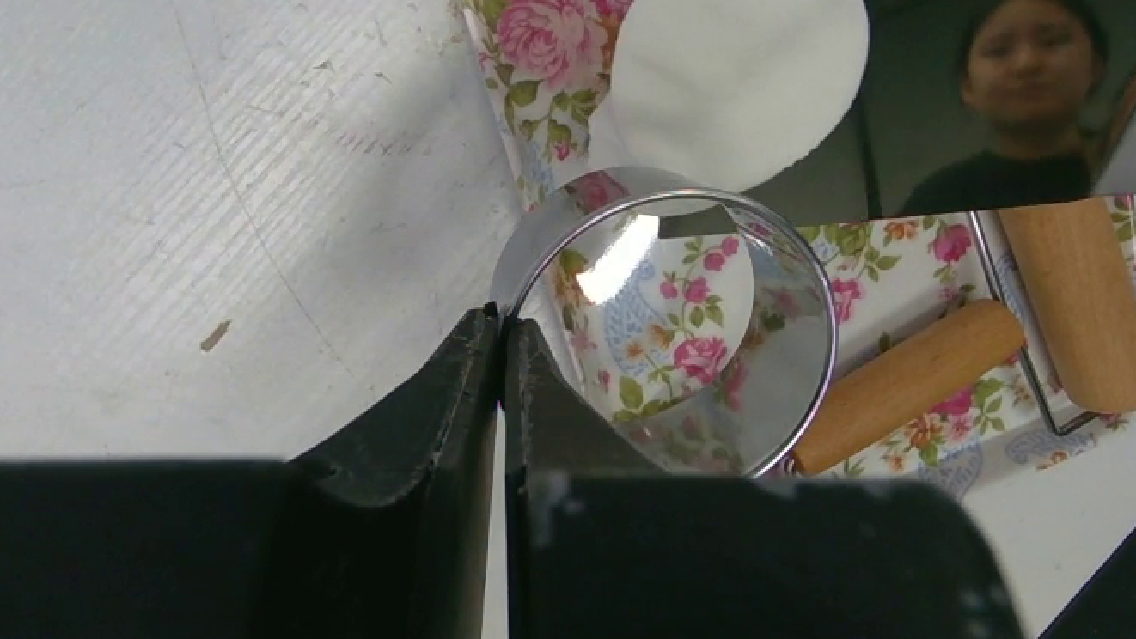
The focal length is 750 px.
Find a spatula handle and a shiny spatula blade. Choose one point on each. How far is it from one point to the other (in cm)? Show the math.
Spatula handle: at (915, 375), depth ~ 25.5 cm
Shiny spatula blade: at (1061, 90), depth ~ 19.5 cm
Difference across the image ~ 8.6 cm
Depth difference = 25.5 - 19.5 = 6.0 cm
Straight-line distance = sqrt(difference across the image**2 + depth difference**2) = sqrt(8.6**2 + 6.0**2) = 10.5 cm
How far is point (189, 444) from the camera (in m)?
0.237
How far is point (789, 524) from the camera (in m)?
0.032
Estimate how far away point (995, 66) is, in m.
0.193
